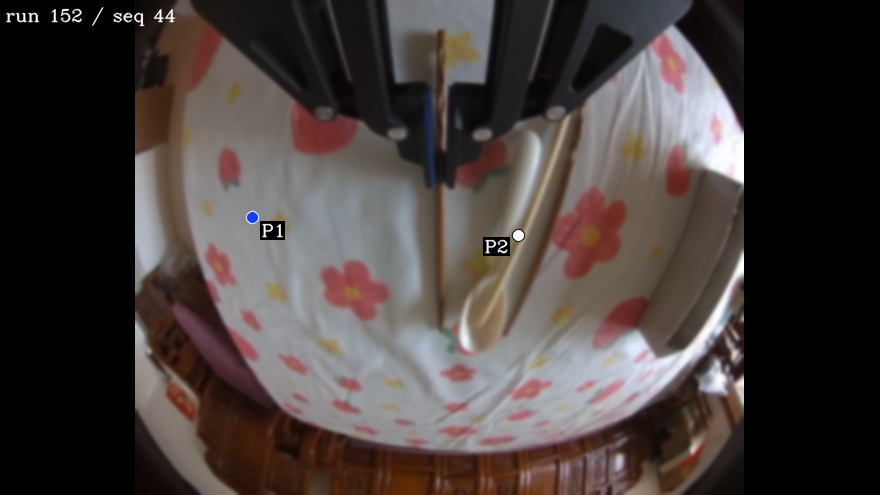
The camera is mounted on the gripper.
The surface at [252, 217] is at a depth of 5.6 inches.
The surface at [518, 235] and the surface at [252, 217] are 7.8 inches apart.
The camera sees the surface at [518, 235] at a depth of 5.4 inches.
